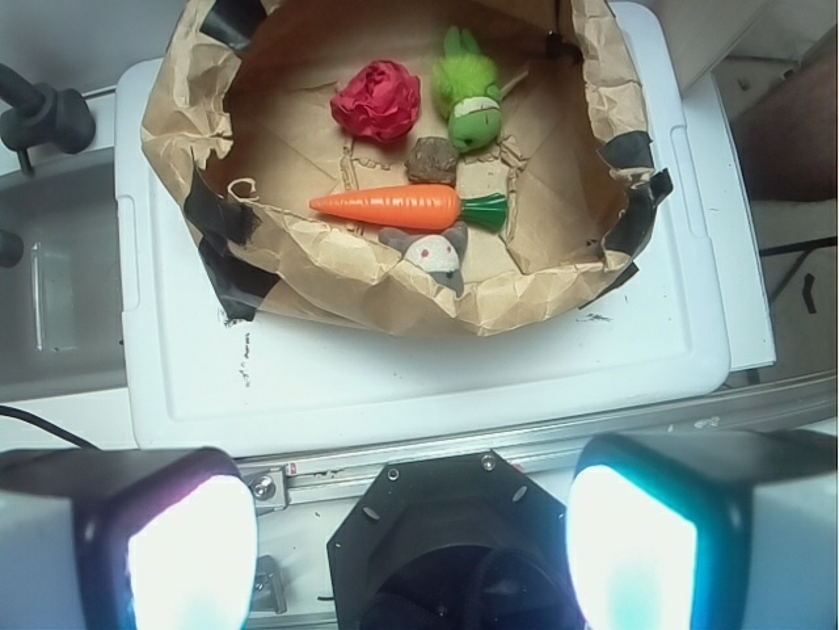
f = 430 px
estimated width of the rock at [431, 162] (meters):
0.032
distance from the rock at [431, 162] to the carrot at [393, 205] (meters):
0.038
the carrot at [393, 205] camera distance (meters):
0.276
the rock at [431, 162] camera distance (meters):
0.279
